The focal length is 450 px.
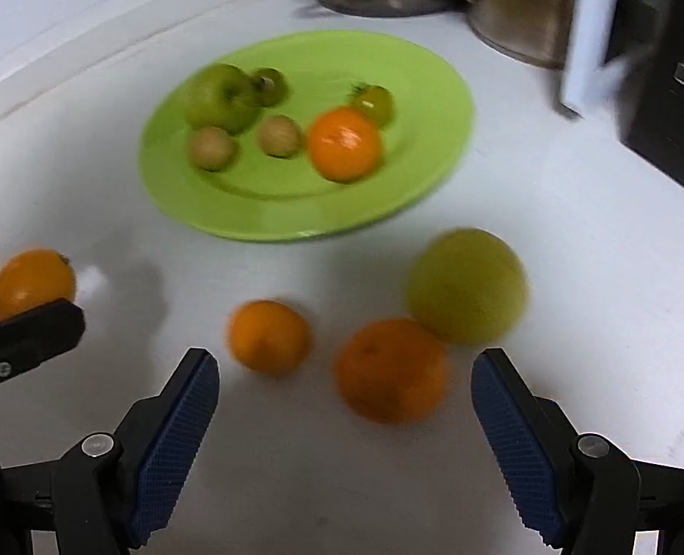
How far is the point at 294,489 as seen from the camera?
0.170 meters

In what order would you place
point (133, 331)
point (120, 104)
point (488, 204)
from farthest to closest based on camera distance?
1. point (120, 104)
2. point (488, 204)
3. point (133, 331)

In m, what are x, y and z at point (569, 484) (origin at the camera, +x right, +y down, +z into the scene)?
(0.041, 0.039, 0.070)

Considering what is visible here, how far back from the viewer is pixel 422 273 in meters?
0.177

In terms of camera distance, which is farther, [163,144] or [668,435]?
[163,144]

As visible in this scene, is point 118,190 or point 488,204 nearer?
point 488,204

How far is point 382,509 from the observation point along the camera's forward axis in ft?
0.532

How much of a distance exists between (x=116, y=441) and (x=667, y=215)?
288 millimetres

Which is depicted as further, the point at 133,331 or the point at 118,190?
the point at 118,190

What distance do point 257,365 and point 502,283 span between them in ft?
0.343

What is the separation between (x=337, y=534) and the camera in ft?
0.518

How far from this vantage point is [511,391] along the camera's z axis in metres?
0.096

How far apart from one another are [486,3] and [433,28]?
0.229 ft

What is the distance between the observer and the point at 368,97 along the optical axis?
0.260m

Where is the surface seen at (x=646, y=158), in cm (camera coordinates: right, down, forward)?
(20.4, -7.4, 24.5)

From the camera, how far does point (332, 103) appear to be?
0.989ft

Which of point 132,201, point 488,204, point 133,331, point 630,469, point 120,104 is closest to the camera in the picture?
point 630,469

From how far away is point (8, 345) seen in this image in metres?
0.110

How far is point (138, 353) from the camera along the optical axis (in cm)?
21.2

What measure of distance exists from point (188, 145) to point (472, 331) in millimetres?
203

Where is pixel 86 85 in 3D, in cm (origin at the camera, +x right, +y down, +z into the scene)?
(-27.0, -19.5, 38.9)

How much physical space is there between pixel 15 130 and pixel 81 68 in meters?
0.106

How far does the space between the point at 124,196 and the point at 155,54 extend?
0.719 feet
